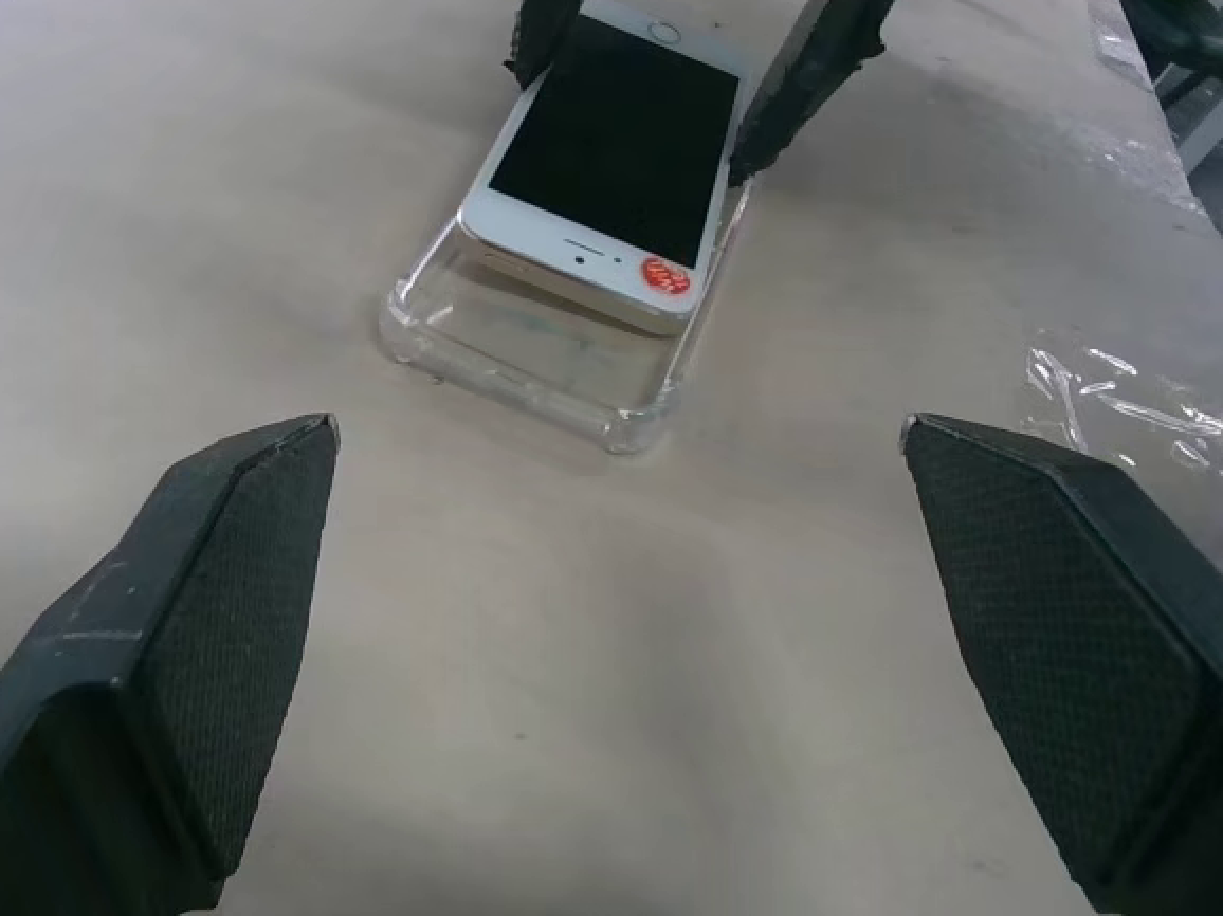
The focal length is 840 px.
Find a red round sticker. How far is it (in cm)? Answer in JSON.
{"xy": [669, 280], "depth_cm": 17.3}
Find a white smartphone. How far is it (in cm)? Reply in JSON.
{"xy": [595, 202], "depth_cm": 18.3}
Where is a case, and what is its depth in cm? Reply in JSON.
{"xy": [468, 324], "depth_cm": 16.4}
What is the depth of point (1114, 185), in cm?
27.2
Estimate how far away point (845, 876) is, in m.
0.112
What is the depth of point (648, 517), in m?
0.146
